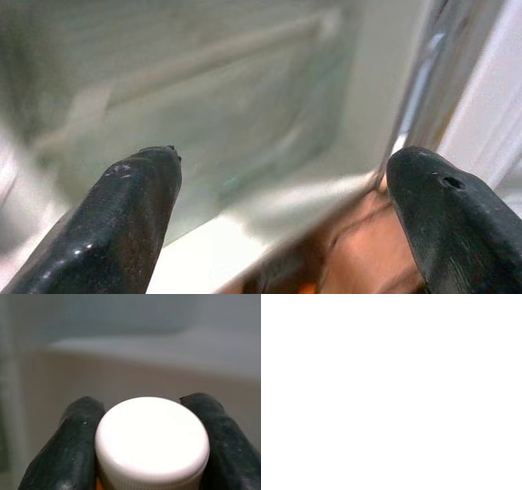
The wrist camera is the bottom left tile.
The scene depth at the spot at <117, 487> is 62 millimetres.
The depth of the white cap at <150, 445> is 63 millimetres.
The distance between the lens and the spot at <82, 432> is 67 millimetres.
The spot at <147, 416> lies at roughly 70 millimetres from the camera.
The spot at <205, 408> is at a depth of 78 millimetres.
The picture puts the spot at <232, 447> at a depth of 65 millimetres.
